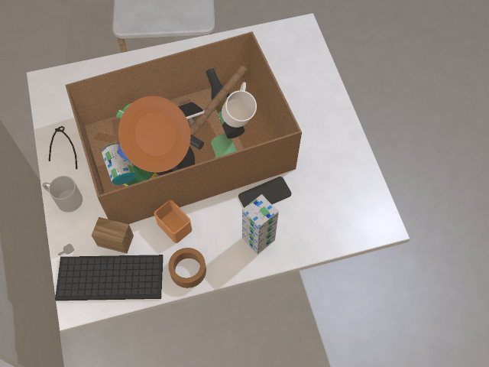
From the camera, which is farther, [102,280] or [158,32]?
[158,32]

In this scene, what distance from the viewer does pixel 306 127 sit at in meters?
1.972

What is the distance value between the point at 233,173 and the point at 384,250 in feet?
3.515

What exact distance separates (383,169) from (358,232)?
1018 millimetres

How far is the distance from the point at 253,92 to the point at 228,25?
1.238m

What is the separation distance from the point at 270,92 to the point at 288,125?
0.150 meters

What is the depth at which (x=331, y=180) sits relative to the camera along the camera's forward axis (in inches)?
74.08

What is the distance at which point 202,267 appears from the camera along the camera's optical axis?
169.6cm

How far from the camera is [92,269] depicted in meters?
1.725

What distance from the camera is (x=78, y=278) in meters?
1.712

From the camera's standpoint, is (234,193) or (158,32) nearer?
(234,193)

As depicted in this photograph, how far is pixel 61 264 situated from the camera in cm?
173.4

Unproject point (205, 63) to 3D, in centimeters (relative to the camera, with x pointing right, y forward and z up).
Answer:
(-12.7, 191.7, 38.8)

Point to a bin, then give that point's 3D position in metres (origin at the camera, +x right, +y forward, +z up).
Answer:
(173,221), at (-0.218, 1.811, -0.115)

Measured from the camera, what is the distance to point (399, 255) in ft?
8.386

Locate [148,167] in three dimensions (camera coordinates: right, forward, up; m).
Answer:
(-0.279, 1.730, 0.046)

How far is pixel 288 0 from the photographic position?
323.0cm

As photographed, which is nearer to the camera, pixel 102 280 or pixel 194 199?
pixel 102 280
